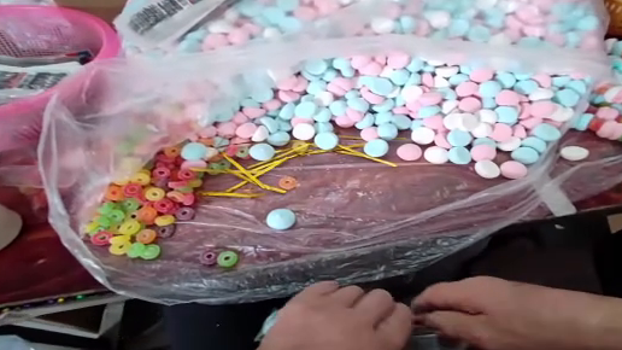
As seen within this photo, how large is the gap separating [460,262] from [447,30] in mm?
520

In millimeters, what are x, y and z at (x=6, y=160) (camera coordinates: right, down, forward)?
(-265, -20, 367)

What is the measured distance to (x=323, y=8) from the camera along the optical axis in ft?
1.370

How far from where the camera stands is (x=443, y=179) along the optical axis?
398mm

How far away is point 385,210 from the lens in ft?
1.261

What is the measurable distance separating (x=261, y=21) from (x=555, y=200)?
0.409 m

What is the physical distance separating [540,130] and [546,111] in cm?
3.0

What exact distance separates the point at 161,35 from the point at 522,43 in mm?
409

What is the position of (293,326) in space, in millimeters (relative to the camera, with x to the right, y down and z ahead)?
(-9, 126, 266)

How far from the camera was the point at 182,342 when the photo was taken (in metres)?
0.384

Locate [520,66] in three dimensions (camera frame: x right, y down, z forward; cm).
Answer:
(24.7, -16.7, 40.9)

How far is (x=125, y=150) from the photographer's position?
0.408 m

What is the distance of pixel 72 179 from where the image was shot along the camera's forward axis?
372mm

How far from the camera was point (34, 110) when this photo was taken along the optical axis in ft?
1.238

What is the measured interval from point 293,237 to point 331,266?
0.172ft

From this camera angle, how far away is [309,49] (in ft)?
1.328

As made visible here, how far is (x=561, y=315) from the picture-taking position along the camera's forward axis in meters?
0.216
